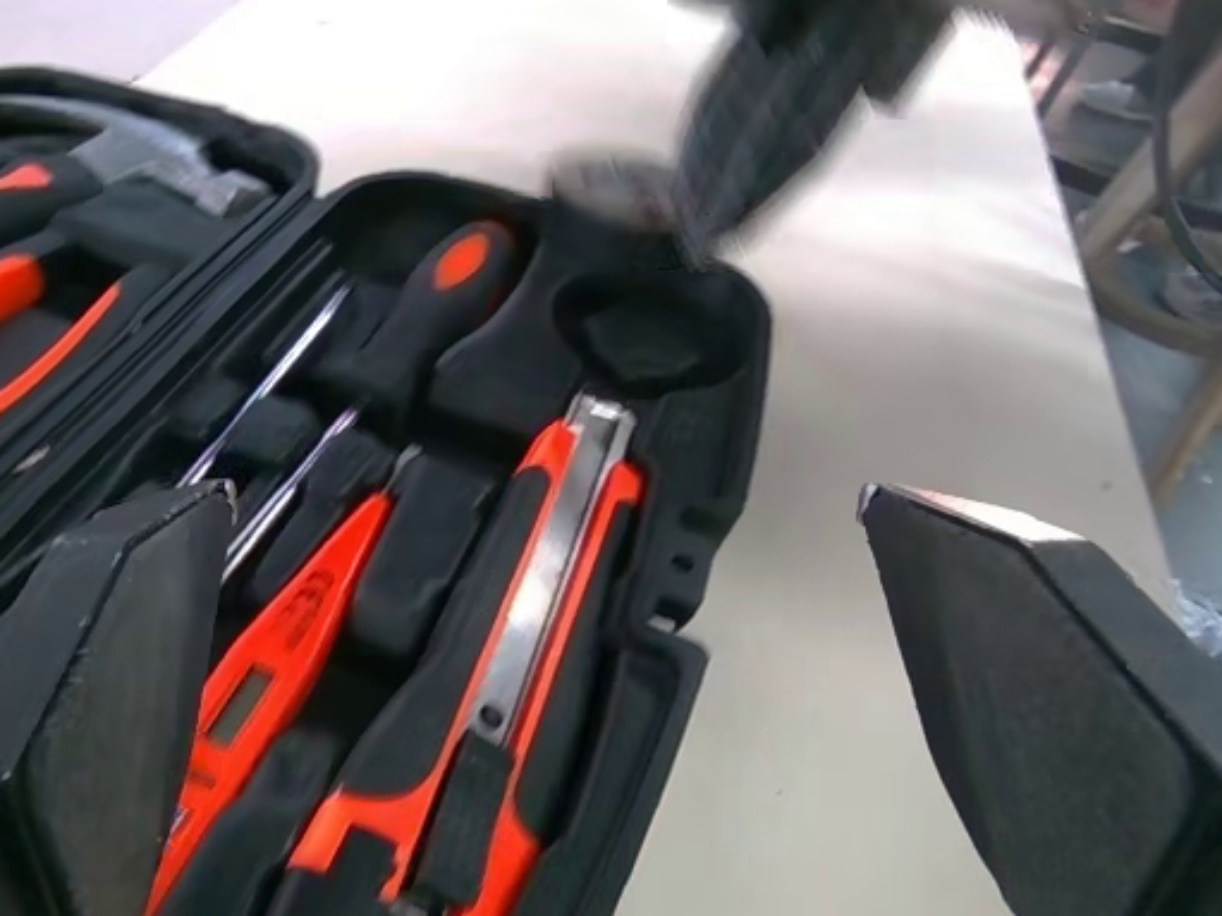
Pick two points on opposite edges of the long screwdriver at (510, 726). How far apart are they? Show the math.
True span ≈ 3.4 cm
Edge pixels: (412, 677), (572, 757)
Span in the image = √((572 − 412)² + (757 − 677)²) = 179 px
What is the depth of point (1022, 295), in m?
0.328
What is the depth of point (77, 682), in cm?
6.5
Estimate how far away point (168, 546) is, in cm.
8.4
